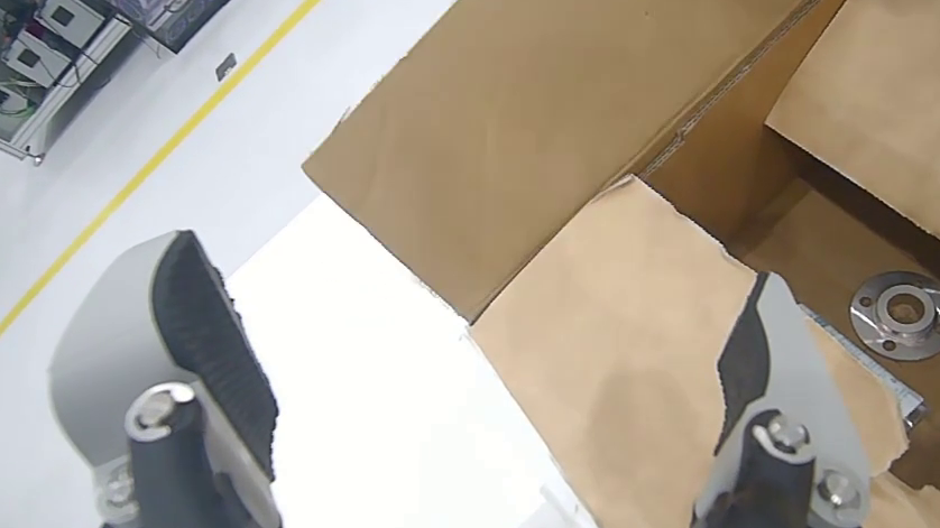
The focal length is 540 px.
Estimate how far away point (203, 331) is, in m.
0.099
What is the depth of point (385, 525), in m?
0.450
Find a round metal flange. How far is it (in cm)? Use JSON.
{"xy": [902, 313], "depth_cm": 30.7}
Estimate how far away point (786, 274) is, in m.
0.352
